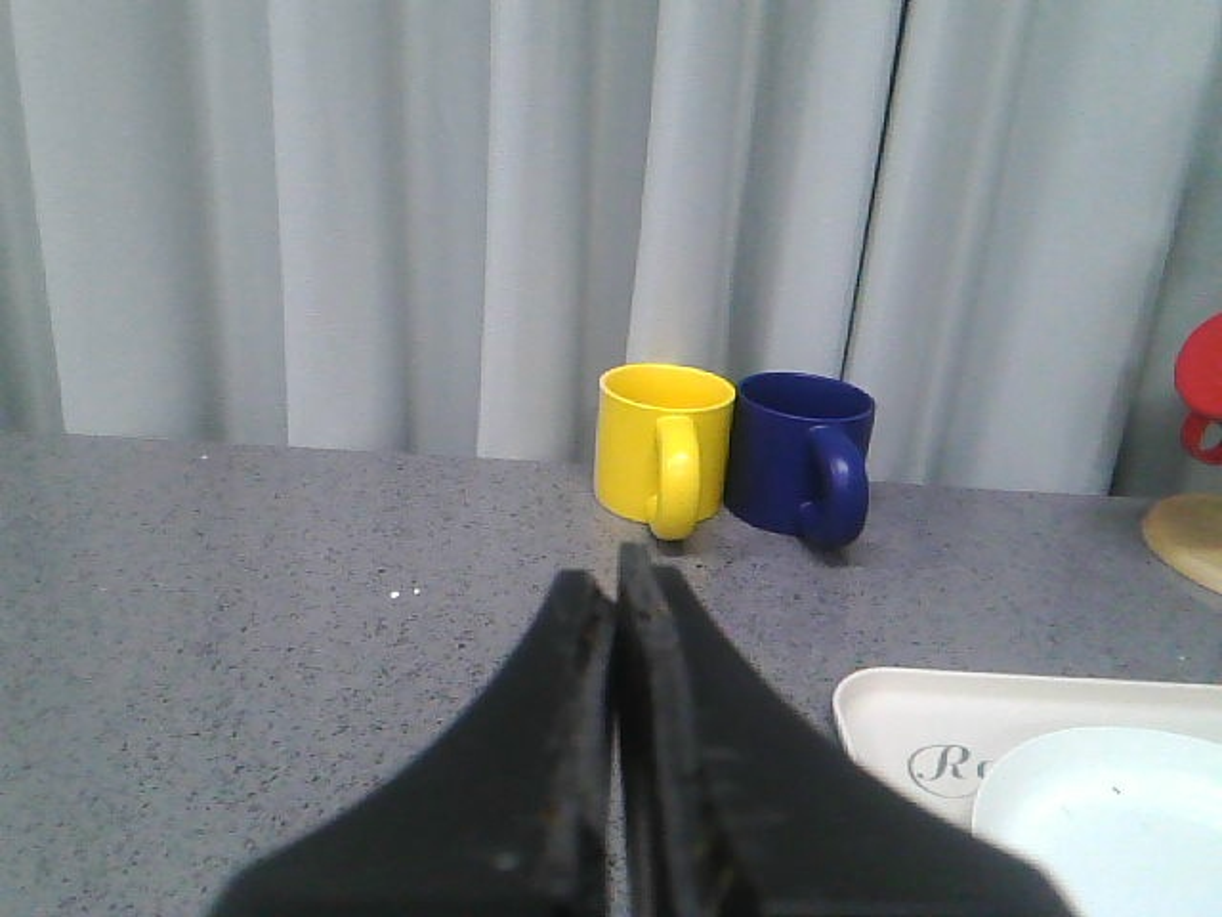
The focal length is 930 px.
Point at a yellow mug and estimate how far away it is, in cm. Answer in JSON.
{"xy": [663, 411], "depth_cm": 57.2}
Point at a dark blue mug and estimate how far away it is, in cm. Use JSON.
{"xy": [799, 434], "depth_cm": 57.2}
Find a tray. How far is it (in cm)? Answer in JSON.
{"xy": [927, 730], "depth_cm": 42.9}
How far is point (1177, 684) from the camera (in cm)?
45.6
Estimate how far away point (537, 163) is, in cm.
60.8
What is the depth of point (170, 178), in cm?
62.9
